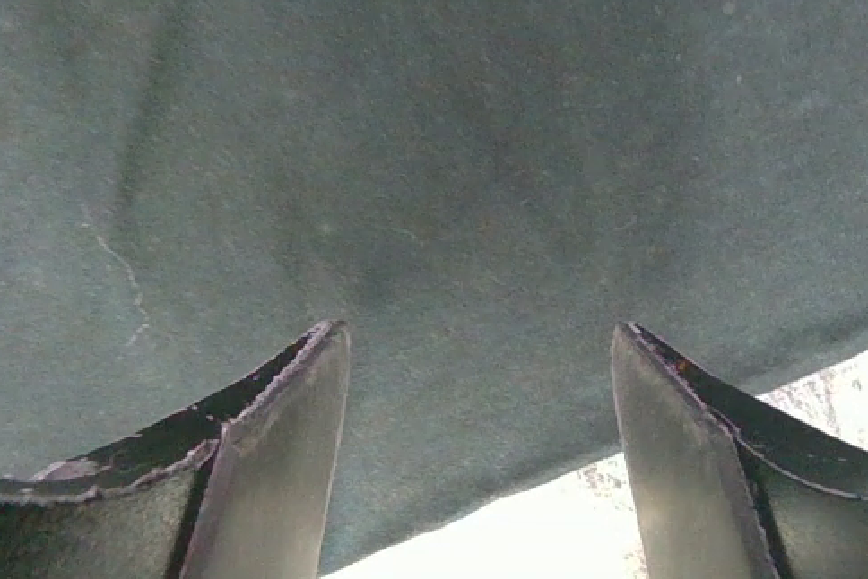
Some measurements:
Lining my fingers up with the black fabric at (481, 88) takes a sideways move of 1 millimetre right.
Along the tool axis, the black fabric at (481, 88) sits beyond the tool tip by 33 millimetres.
